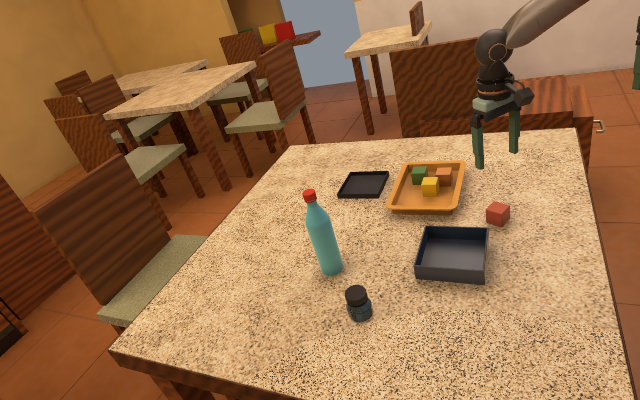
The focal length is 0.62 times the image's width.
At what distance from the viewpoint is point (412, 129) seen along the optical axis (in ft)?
6.76

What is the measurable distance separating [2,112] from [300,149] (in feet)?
13.14

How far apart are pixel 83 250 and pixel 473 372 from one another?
1387mm

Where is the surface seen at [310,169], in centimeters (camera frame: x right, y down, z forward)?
(-3.4, -10.9, 144.2)

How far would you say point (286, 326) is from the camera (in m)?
0.86

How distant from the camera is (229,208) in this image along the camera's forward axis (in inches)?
114.80

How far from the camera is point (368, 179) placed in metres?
1.27

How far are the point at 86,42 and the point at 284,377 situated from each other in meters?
5.38

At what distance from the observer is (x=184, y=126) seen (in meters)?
3.87

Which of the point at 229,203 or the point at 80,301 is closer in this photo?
the point at 80,301

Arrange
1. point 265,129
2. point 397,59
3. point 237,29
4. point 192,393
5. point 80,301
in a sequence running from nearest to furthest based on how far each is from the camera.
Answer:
point 192,393, point 397,59, point 80,301, point 265,129, point 237,29

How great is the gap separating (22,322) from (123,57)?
12.133ft

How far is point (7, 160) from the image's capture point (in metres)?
4.10

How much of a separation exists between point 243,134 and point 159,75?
98.4cm

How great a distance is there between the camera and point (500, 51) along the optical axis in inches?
28.71

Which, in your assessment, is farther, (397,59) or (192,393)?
(397,59)

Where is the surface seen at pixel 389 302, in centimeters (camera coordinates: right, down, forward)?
(14.4, 21.2, 84.0)

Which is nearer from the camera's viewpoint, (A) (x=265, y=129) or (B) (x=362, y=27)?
(A) (x=265, y=129)

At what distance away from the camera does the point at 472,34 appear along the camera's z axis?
3441 millimetres

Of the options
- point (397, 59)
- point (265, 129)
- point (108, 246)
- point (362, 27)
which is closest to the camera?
point (108, 246)

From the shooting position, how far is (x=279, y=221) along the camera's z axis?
1207 mm

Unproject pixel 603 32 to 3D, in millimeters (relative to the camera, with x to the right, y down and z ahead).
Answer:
(2169, -1282, 3100)

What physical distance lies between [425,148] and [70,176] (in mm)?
4370
